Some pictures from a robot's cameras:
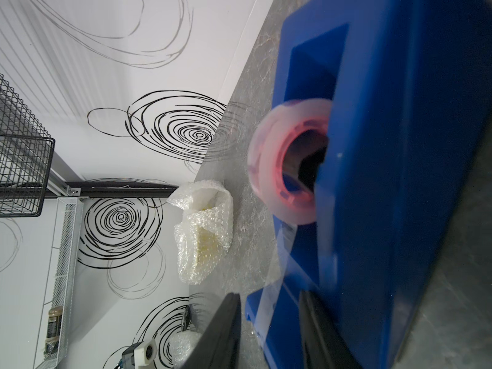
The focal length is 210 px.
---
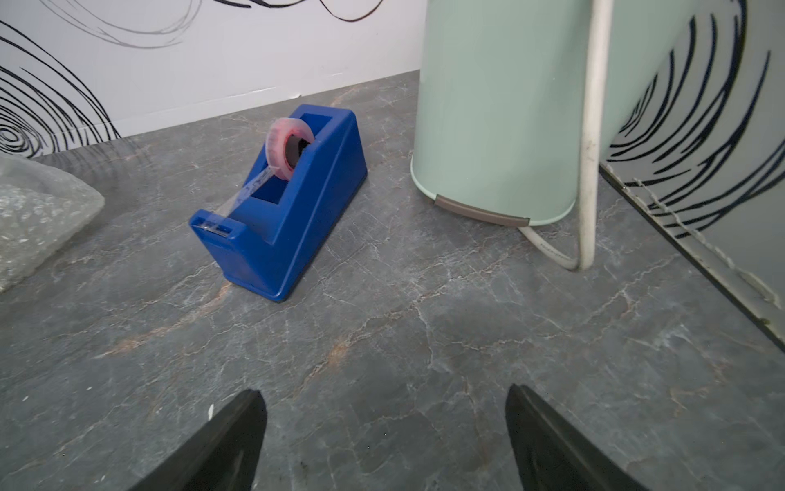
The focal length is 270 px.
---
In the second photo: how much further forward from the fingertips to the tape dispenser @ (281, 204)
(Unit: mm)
Around 128 millimeters to go.
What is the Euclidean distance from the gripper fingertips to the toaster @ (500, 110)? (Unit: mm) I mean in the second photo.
151 millimeters in a straight line.
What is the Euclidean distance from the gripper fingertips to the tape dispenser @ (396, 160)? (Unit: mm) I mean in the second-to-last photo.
approx 76 millimeters
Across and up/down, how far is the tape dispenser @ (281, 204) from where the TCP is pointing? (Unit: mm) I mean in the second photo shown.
It needs 78 millimeters to the left and 23 millimeters up.
